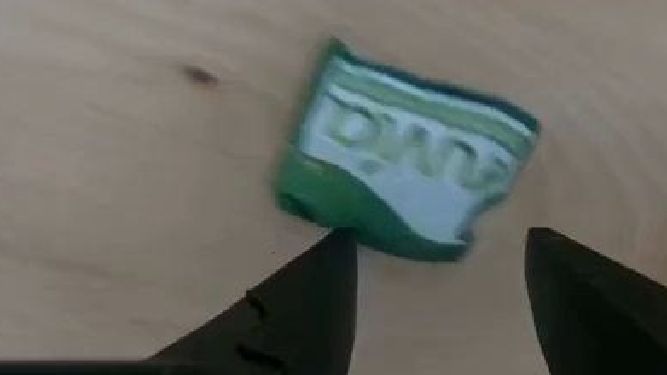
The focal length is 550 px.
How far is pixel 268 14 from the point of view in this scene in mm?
112

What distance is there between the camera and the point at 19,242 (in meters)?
0.120

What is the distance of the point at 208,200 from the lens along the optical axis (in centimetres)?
12.1

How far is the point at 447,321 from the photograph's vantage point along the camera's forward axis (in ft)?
0.433

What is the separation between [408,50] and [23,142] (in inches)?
3.14

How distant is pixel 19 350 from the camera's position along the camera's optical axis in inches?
4.96

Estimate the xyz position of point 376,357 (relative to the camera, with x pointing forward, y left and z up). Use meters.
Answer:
(0.133, -0.010, -0.040)

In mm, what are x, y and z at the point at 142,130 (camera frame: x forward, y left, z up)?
(116, 39, 12)

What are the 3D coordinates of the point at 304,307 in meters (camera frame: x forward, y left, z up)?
(0.073, 0.004, -0.015)

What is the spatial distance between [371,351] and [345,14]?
77 mm

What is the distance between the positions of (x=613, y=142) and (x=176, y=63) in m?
0.099

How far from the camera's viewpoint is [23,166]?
0.116 m

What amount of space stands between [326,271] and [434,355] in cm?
6.2

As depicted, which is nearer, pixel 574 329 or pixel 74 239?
pixel 574 329

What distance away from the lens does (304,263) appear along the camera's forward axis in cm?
8.8

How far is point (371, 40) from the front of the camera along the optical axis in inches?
4.50

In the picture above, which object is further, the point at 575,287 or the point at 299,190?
the point at 299,190

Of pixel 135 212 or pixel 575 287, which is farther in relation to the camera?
pixel 135 212

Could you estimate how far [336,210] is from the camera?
11.7 cm

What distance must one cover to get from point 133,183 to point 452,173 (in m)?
0.066

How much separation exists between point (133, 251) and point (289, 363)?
0.071 metres
